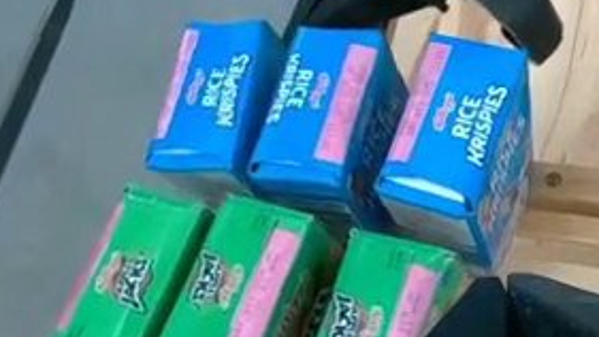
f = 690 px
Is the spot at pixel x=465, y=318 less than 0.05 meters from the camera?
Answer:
No.
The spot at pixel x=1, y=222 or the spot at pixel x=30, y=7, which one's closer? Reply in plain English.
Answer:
The nearer one is the spot at pixel x=1, y=222.
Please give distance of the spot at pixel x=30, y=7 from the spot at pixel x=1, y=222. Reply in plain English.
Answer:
I'd say 0.68 meters.
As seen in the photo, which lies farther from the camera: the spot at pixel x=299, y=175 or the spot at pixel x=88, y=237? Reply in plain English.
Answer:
The spot at pixel x=88, y=237 is deeper.
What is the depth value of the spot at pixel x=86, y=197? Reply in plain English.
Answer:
I'd say 1.84 meters.
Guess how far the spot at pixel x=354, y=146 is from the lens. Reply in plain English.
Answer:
Looks like 0.28 meters.
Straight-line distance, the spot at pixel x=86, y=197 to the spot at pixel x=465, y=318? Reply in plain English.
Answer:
Approximately 1.83 meters.
